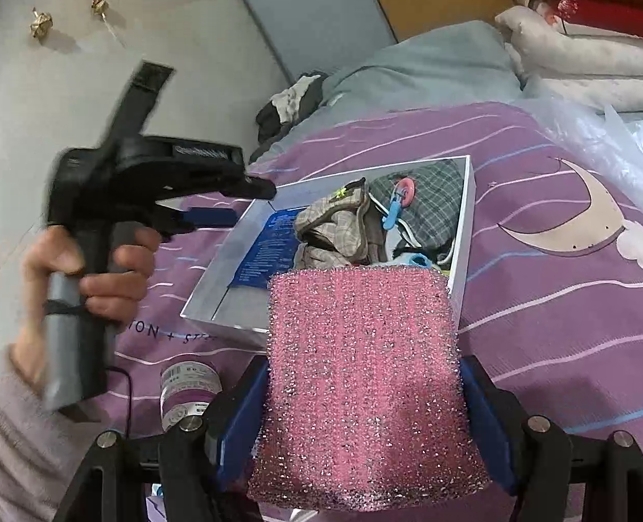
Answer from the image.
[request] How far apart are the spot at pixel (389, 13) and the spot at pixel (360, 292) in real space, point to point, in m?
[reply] 1.068 m.
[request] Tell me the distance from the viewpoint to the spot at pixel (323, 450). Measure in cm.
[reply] 8.8 cm.
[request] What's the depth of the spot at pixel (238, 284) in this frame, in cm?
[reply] 34.8 cm.
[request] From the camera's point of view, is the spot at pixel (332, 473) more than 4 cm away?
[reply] Yes.
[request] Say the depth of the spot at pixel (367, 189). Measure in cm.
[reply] 27.6 cm.
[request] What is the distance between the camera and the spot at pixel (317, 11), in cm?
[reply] 84.5 cm.
